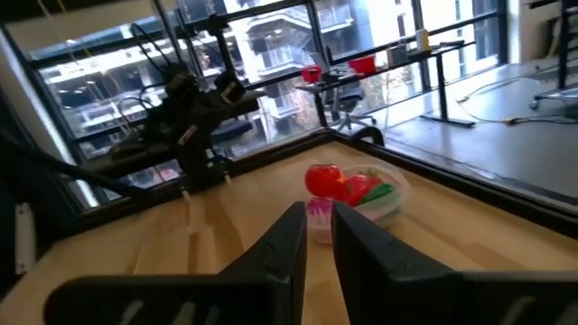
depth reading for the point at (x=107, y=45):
3.22m
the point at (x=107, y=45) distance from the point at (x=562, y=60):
4.73m
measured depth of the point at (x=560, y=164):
1.98m
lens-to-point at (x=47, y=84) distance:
3.14m
